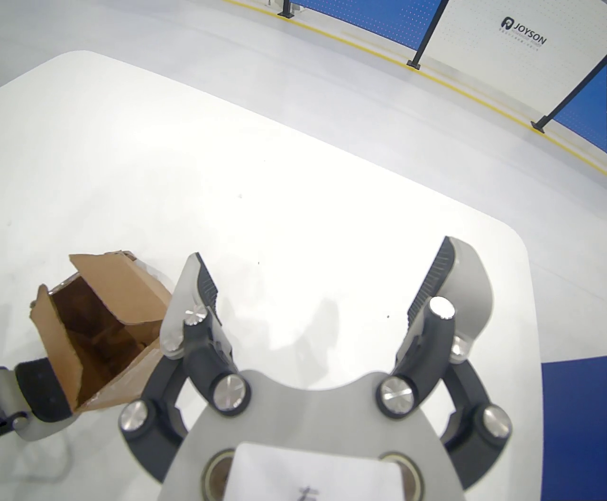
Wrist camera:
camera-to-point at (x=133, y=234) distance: 26.0 centimetres
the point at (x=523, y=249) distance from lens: 40.1 centimetres
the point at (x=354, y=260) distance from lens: 31.4 centimetres
